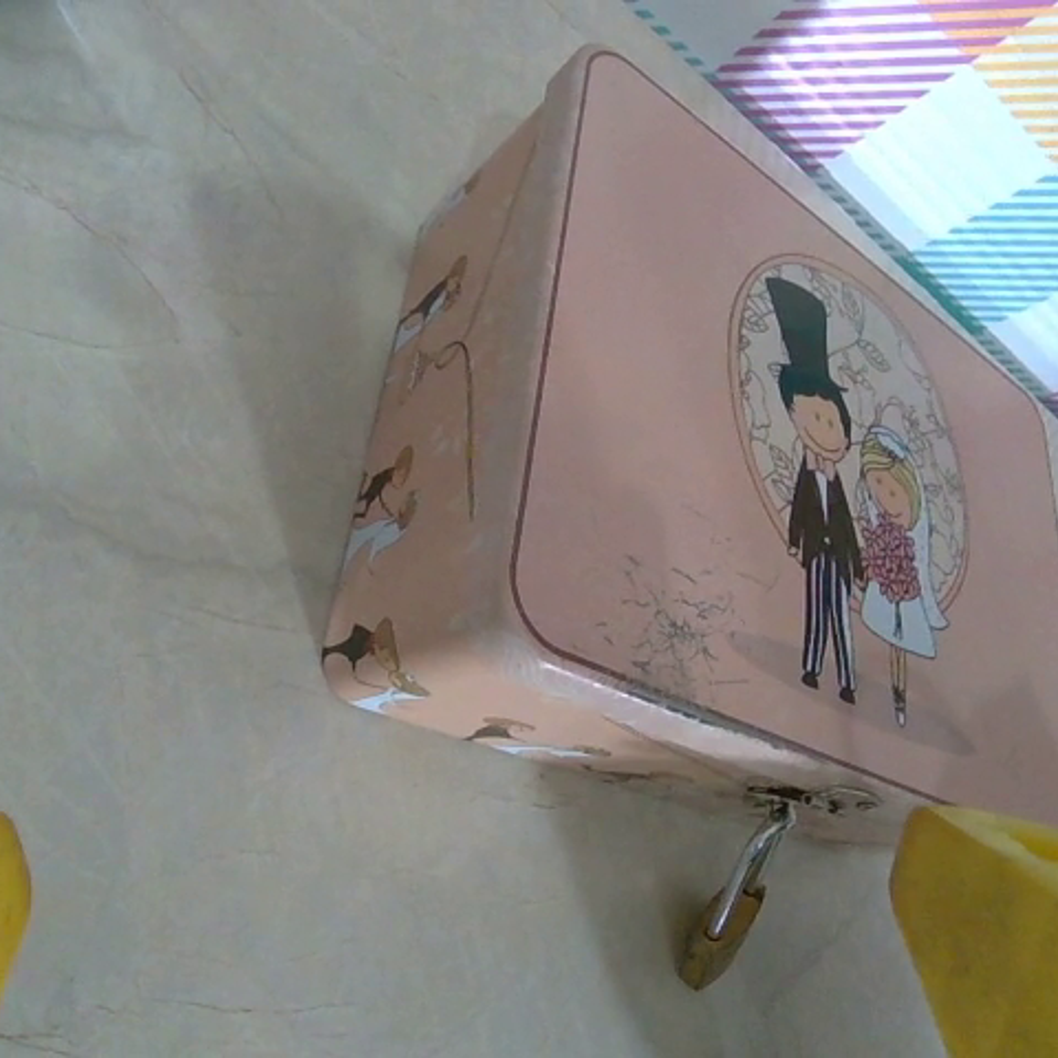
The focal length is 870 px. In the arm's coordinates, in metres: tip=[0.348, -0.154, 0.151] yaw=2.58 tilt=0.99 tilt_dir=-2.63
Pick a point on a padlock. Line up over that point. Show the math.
Padlock: pixel (721, 926)
Spot straight below the gripper: (109, 863)
Offset right in the image: about 0.172 m
Offset up in the image: about -0.020 m
Image right, in the arm's axes = (cos(yaw), sin(yaw)) = (cos(2.58), sin(2.58)) = (-0.846, 0.533)
Image up, in the arm's axes = (-sin(yaw), cos(yaw)) = (-0.533, -0.846)
Move = offset right * image right + offset up * image up = 0.172 * (-0.846, 0.533) + (-0.020) * (-0.533, -0.846) = (-0.135, 0.109) m
Goal = tip + move = (0.348, -0.154) + (-0.135, 0.109) = (0.213, -0.045) m
Length of the move = sqrt((-0.135)^2 + 0.109^2) = 0.174 m
Already lined up (within 0.02 m)? 0.174 >= 0.02, so no
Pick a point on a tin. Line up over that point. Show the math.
Tin: pixel (706, 397)
Spot straight below the gripper: (109, 863)
Offset right in the image: about 0.106 m
Offset up in the image: about 0.108 m
Image right, in the arm's axes = (cos(yaw), sin(yaw)) = (cos(2.58), sin(2.58)) = (-0.846, 0.533)
Image up, in the arm's axes = (-sin(yaw), cos(yaw)) = (-0.533, -0.846)
Move = offset right * image right + offset up * image up = 0.106 * (-0.846, 0.533) + 0.108 * (-0.533, -0.846) = (-0.147, -0.035) m
Goal = tip + move = (0.348, -0.154) + (-0.147, -0.035) = (0.201, -0.189) m
Length of the move = sqrt((-0.147)^2 + (-0.035)^2) = 0.151 m
Already lined up (within 0.02 m)? 0.151 >= 0.02, so no
